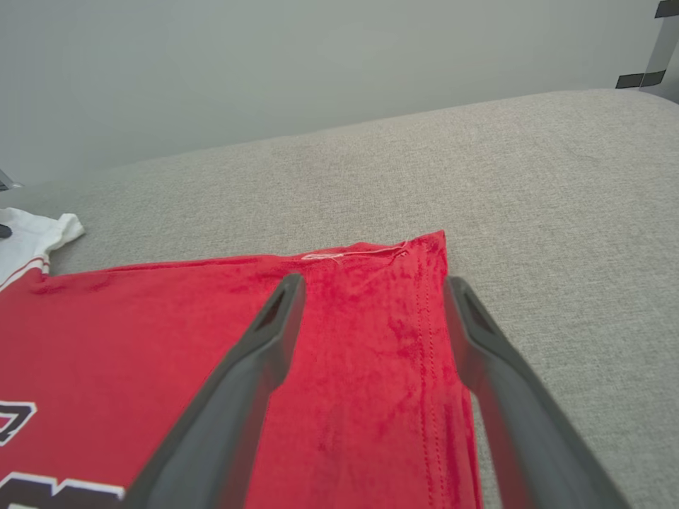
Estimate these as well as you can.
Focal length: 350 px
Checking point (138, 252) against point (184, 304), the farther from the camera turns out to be point (138, 252).
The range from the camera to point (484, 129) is 31 cm.
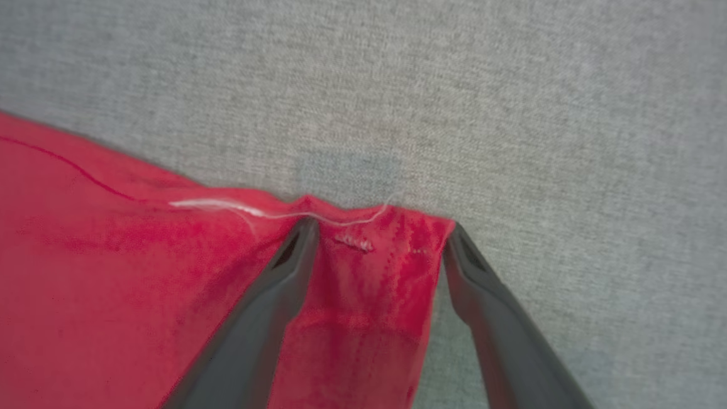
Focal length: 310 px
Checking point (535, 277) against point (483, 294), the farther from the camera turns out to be point (535, 277).
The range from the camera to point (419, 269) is 10 cm.
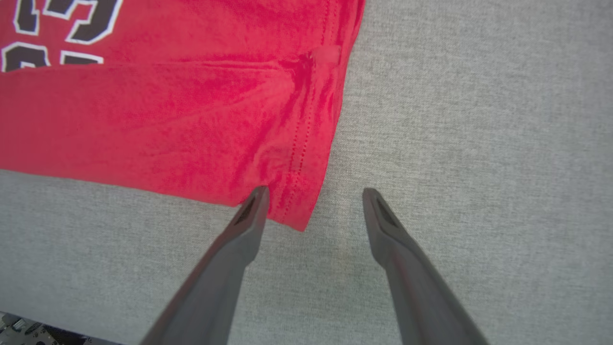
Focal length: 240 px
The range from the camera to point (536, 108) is 13 cm.
